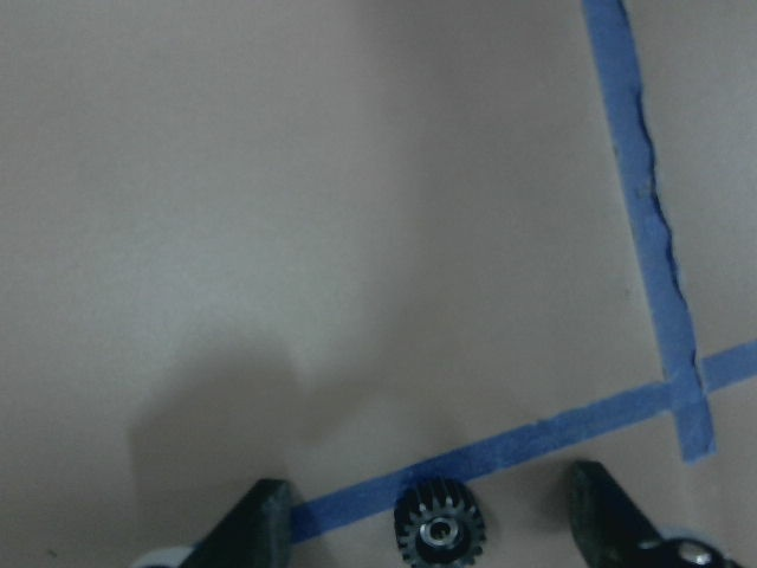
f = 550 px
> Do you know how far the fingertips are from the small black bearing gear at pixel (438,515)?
~0.029m
